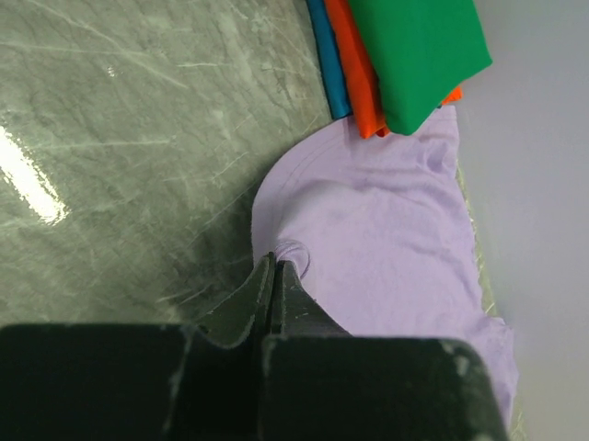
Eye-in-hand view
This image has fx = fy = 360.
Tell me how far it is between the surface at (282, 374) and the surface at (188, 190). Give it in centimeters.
~22.2cm
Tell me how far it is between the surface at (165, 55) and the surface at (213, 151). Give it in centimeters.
~6.7cm
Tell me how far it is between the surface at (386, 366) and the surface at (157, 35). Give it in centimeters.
~25.3cm
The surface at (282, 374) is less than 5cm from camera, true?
Yep.
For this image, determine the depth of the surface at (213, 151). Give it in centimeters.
It's 25.2cm away.
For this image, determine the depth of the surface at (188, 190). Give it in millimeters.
Its depth is about 240mm.
